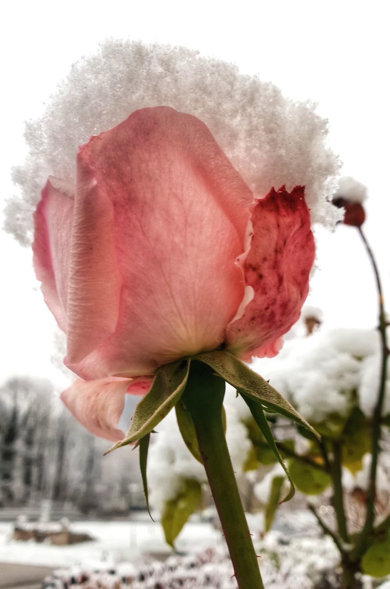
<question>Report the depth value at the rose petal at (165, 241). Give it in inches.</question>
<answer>5.2 inches</answer>
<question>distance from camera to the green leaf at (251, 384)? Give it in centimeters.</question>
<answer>13.0 centimeters</answer>
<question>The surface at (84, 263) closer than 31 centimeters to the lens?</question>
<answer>yep</answer>
